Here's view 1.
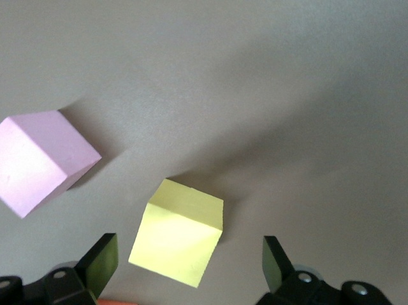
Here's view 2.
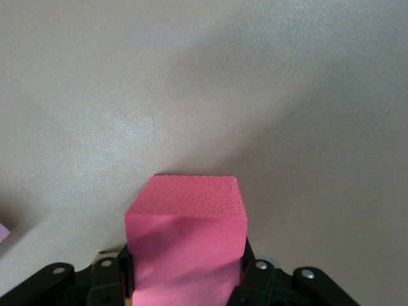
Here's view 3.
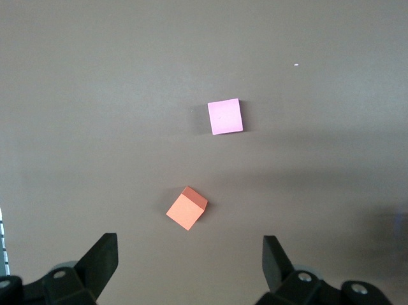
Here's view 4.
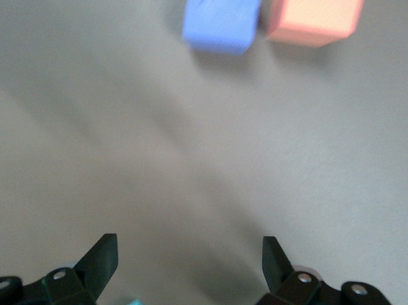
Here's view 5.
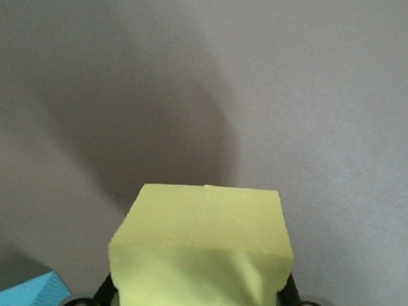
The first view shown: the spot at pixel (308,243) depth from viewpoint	25.7 centimetres.
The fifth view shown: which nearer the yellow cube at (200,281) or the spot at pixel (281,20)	The yellow cube at (200,281).
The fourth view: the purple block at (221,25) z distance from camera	20.6 centimetres.
